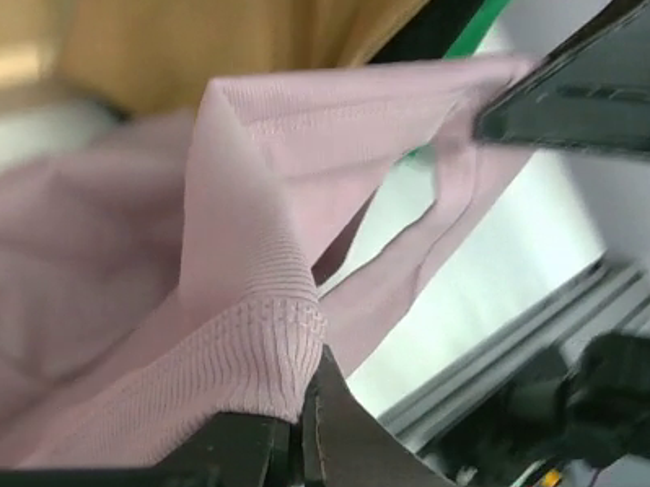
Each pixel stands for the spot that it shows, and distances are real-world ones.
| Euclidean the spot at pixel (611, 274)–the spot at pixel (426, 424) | 35.6 cm. |
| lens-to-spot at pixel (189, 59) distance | 38.9 cm. |
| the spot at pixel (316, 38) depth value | 41.3 cm. |
